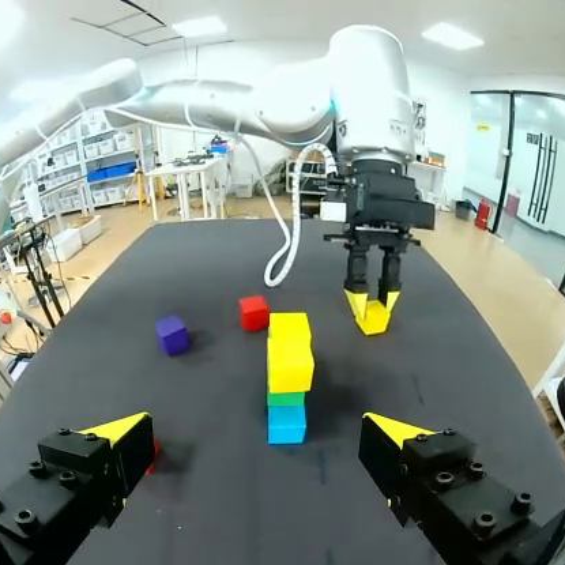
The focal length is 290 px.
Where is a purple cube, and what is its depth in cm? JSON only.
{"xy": [172, 332], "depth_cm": 31.0}
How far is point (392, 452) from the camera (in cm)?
7.8
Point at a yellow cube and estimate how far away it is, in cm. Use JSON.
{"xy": [290, 357], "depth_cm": 19.6}
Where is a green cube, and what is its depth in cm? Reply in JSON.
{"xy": [275, 398], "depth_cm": 22.6}
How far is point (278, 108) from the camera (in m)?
0.256
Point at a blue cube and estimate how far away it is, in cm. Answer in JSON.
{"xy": [287, 421], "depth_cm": 22.2}
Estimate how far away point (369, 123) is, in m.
0.243
